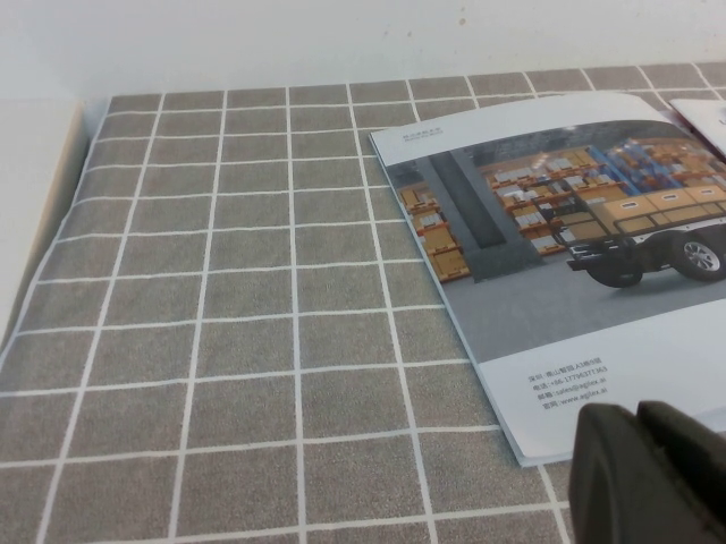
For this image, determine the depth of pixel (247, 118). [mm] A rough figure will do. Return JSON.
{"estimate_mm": 529}
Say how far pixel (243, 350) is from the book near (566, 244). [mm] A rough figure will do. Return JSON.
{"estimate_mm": 186}
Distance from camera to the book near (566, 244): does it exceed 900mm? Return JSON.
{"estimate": false}
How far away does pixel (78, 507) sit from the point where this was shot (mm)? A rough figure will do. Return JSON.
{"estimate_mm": 272}
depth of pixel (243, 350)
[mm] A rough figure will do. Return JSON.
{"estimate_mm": 336}
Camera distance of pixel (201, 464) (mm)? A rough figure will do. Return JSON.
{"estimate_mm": 286}
